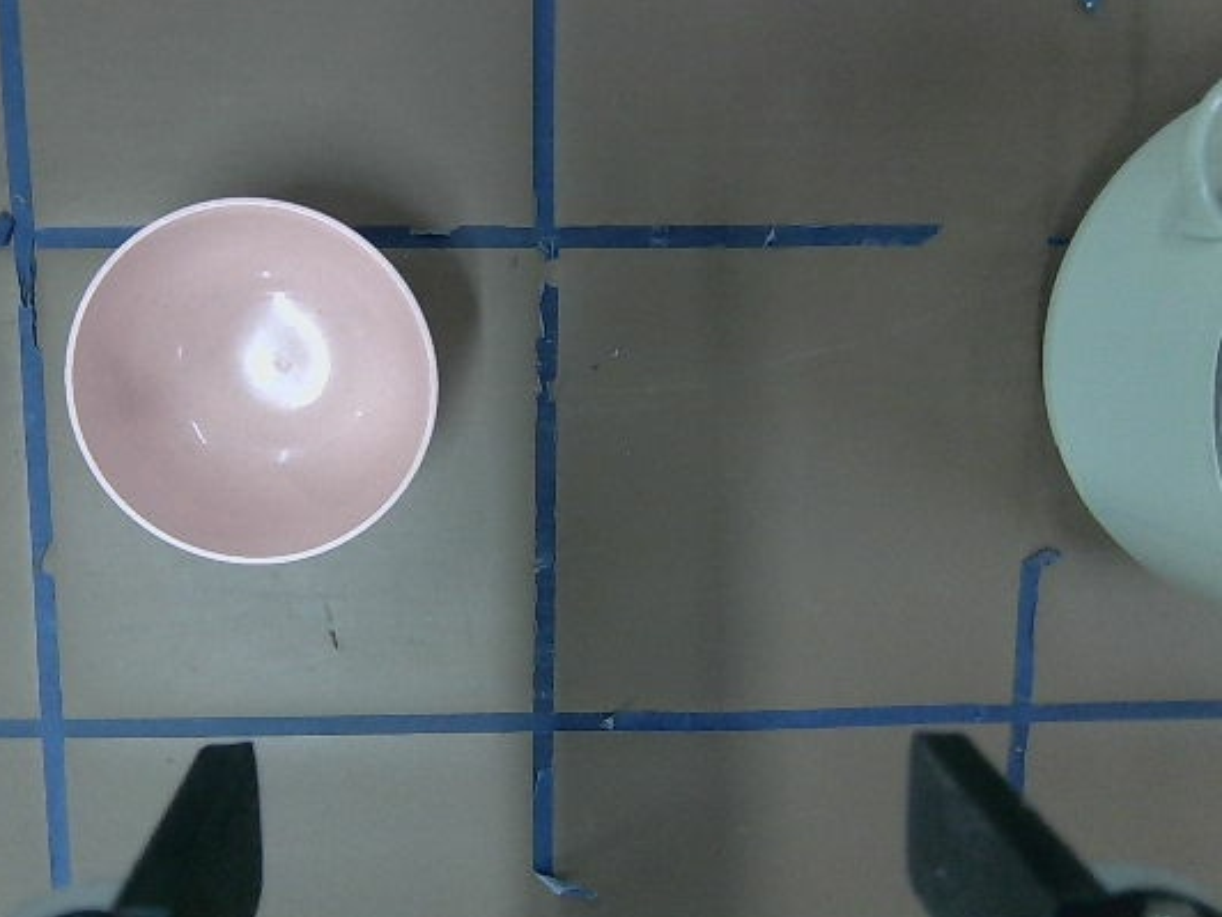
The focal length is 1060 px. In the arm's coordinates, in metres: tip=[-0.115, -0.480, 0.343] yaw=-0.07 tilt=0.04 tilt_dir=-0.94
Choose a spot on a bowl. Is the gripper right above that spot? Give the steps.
Bowl: pixel (249, 368)
Going straight down, the gripper lands at: (501, 408)
Gap right in the picture ≈ -0.117 m
Gap up in the picture ≈ 0.021 m
Picture right, in the arm's axes = (cos(yaw), sin(yaw)) = (cos(-0.07), sin(-0.07)) = (0.998, -0.070)
Picture up, in the arm's axes = (-sin(yaw), cos(yaw)) = (0.070, 0.998)
Move = gap right × picture right + gap up × picture up = -0.117 × (0.998, -0.070) + 0.021 × (0.070, 0.998) = (-0.115, 0.029) m
Goal = tip + move = (-0.115, -0.480) + (-0.115, 0.029) = (-0.230, -0.451) m
Distance to move = √((-0.115)² + 0.029²) = 0.119 m
Lined up (within 0.02 m)? 0.119 ≥ 0.02, so no
